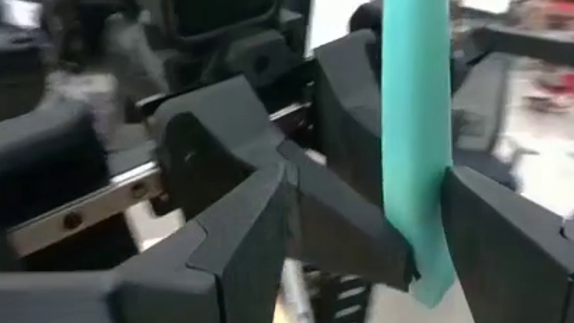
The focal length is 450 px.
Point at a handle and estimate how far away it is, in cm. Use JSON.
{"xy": [415, 56], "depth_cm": 9.3}
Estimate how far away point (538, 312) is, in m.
0.066
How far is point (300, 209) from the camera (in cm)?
12.0
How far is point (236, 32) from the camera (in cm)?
15.6
